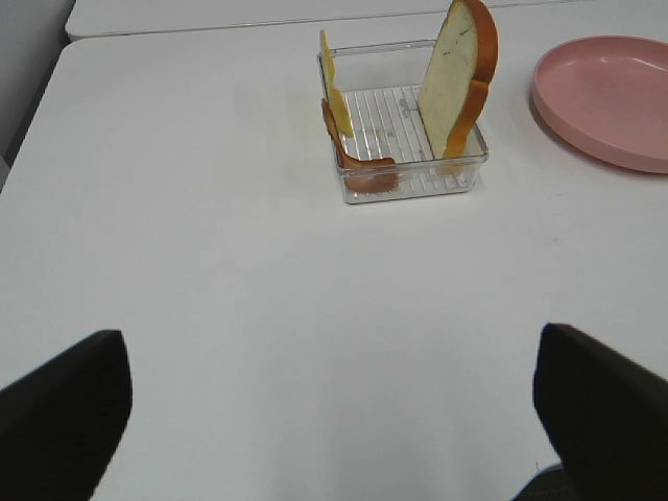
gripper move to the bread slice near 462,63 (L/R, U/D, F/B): 4.6 inches to the right; 1.8 inches up; 14.4 inches forward.
